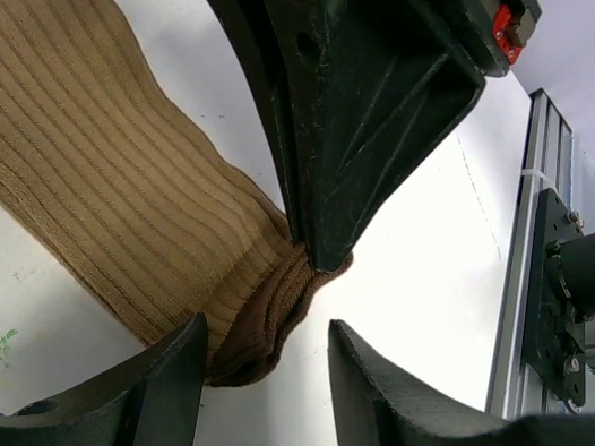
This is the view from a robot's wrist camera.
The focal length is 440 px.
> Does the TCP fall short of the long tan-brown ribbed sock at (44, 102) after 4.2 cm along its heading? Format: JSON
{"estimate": true}
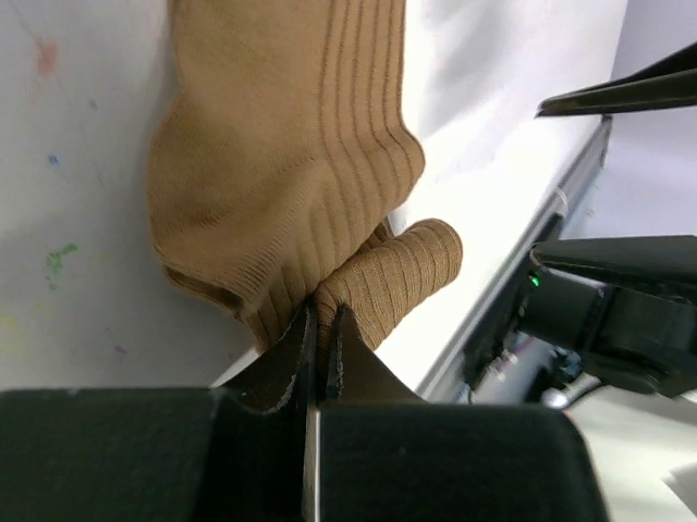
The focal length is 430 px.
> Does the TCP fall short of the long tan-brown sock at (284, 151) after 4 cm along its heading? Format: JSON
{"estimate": false}
